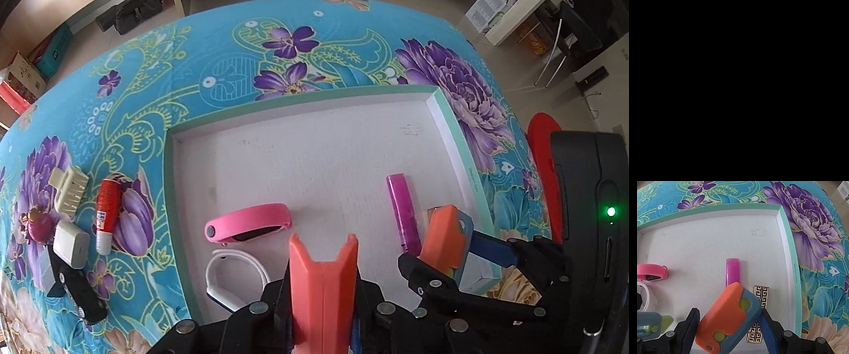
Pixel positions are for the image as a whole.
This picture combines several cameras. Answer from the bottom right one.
1. What distance is there between the magenta stick located at 733,272 and the pink watch located at 648,273?
0.123 metres
2. Give me the depth of the pink watch located at 648,273.
0.131 metres
3. From this vantage point, how far off is the magenta stick located at 733,272?
0.168 metres
4. how far is point 764,185 from point 783,249 in real life
0.153 metres
